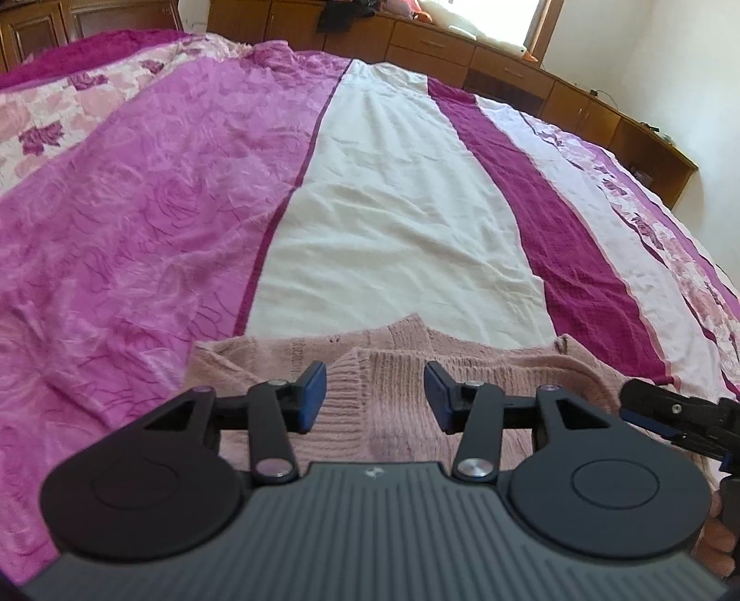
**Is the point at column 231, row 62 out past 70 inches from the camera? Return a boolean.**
False

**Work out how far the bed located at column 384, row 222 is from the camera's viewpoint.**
Roughly 14.3 inches

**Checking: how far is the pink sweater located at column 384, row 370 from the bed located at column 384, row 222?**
Roughly 7.1 inches

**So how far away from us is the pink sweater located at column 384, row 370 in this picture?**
Roughly 9.2 inches

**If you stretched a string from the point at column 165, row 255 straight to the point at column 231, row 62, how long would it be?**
Roughly 34.7 inches

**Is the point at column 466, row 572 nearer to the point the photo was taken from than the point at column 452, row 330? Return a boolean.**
True

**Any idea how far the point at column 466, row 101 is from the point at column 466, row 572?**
Roughly 49.2 inches

